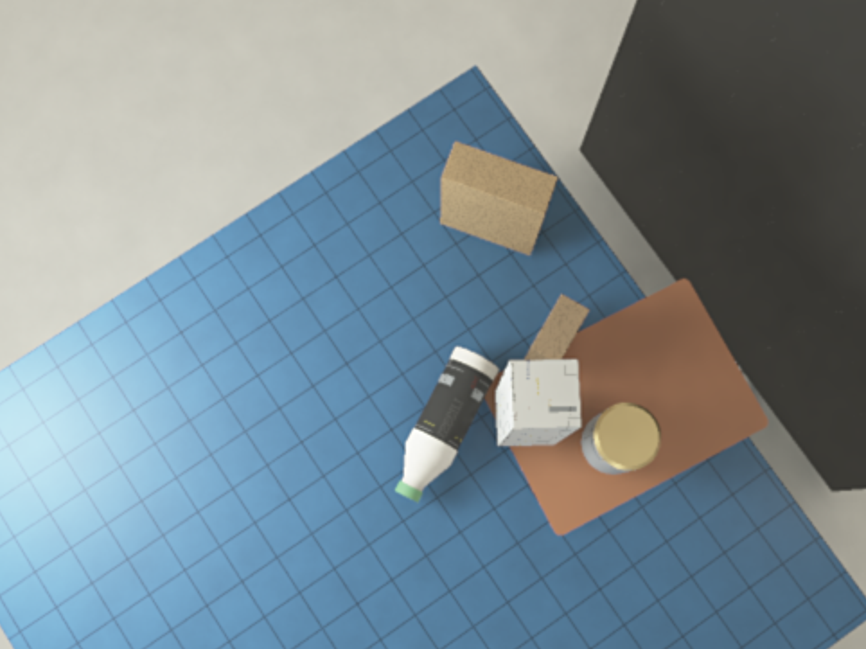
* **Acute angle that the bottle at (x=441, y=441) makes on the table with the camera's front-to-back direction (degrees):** 28°
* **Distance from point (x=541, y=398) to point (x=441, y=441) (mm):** 214 mm
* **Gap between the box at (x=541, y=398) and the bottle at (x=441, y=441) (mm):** 8 mm
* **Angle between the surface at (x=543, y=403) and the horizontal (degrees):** 0°
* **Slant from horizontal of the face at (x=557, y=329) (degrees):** 0°
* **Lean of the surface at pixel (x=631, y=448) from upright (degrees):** 90°
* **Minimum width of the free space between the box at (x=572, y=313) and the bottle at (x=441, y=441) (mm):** 34 mm
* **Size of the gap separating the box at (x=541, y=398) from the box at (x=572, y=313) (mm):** 16 mm
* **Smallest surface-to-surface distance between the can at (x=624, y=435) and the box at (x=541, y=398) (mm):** 33 mm
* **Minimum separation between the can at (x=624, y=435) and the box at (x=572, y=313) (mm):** 72 mm
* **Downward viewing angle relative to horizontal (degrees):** 79°
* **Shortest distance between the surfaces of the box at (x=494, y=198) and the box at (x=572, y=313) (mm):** 76 mm
